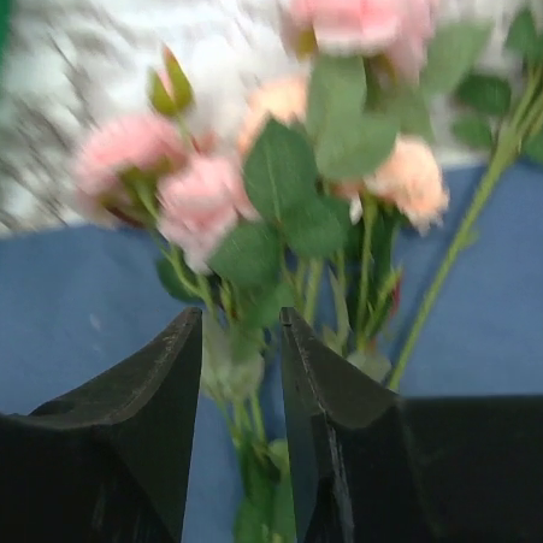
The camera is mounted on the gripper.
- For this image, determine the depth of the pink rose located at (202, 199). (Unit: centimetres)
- 24.2 centimetres
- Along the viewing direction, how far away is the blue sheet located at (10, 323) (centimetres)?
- 31.8 centimetres
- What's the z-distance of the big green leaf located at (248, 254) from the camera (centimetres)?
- 22.7 centimetres
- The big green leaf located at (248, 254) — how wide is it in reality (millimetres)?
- 31 millimetres
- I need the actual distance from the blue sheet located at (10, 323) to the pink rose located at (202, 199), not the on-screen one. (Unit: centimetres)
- 17.6 centimetres
